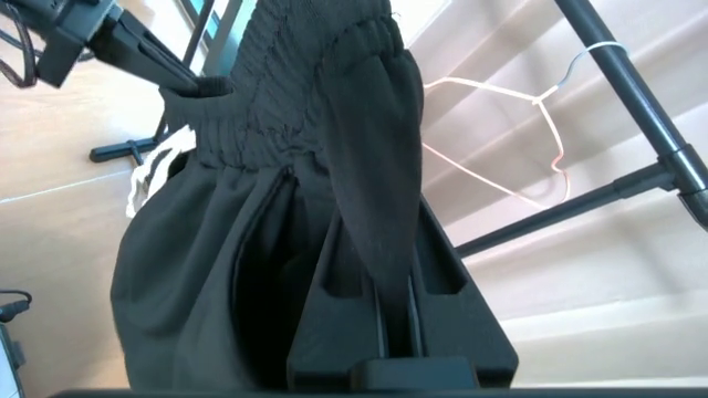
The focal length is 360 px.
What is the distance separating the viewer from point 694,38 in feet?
1.557

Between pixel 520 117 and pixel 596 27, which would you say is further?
pixel 520 117

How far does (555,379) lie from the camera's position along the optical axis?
753 mm

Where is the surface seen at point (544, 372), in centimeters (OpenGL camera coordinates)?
(43.2, -38.3, -77.0)

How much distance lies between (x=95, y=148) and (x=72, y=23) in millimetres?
969

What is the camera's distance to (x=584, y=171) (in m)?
0.591

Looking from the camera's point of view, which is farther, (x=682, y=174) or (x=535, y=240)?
(x=535, y=240)

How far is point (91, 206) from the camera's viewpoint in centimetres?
104.7

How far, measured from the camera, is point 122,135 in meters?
1.181

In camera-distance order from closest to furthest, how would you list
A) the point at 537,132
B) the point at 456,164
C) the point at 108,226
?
the point at 537,132 → the point at 456,164 → the point at 108,226

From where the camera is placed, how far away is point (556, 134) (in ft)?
1.991

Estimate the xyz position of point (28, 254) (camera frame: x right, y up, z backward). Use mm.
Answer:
(-843, -148, -922)

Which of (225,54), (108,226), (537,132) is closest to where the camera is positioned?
(537,132)

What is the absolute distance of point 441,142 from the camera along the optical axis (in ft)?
2.579

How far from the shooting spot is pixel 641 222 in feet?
1.856

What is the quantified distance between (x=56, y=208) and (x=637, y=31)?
137.7cm

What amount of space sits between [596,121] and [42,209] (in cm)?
133.0

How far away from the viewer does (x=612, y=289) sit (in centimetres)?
62.2

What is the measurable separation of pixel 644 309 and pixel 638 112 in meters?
0.459

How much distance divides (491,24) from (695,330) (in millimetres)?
611

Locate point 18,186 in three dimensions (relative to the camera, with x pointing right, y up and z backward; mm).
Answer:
(-914, 34, -971)

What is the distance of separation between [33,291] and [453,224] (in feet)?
3.473

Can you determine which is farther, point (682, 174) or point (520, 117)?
point (520, 117)
